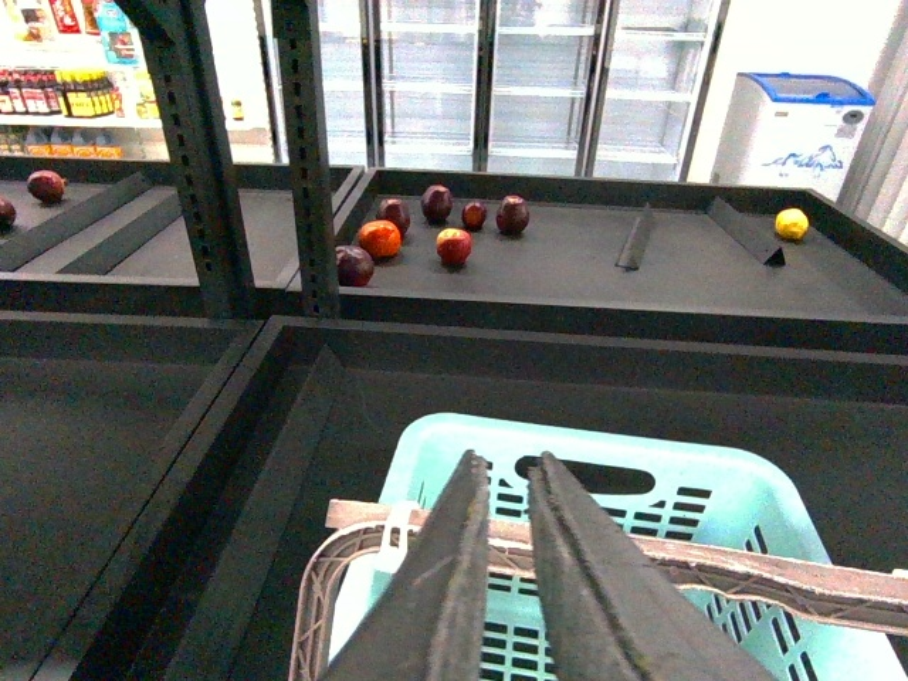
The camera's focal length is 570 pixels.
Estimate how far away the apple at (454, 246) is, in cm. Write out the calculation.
True size ≈ 7.2 cm
Edges: (454, 229), (454, 264)
Size in pixels = 264 − 229 = 35 px
Distance = focal length × true size / size in pixels = 570 × 7.2 / 35 = 117.3 cm
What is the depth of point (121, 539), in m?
0.492
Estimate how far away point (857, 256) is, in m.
1.237
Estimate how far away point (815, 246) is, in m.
1.303
